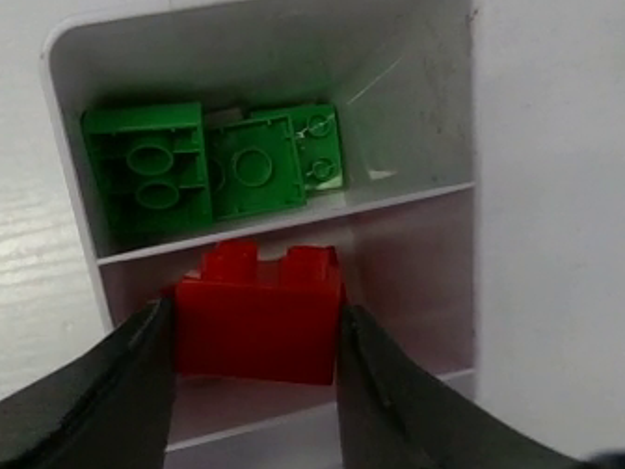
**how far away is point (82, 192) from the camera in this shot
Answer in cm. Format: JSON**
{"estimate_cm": 15.8}

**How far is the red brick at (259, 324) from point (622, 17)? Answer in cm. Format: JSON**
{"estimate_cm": 25.6}

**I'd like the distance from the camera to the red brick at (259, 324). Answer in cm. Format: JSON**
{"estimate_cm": 14.3}

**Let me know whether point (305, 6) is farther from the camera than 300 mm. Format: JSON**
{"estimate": false}

